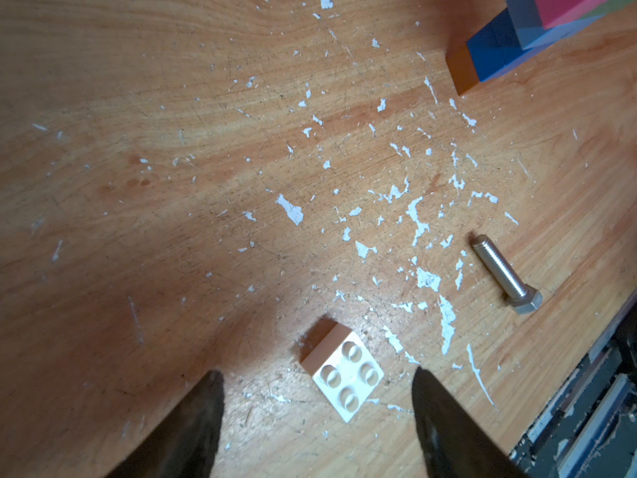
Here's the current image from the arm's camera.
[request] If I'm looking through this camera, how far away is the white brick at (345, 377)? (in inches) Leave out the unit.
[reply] 5.7
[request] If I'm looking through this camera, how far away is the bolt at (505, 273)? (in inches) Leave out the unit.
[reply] 8.3
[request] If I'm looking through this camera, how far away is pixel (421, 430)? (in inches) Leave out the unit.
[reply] 3.5
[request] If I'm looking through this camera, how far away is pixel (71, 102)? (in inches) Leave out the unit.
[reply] 4.8
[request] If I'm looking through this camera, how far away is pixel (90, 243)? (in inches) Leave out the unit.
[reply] 4.8
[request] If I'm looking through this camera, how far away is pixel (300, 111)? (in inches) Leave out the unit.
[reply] 6.6
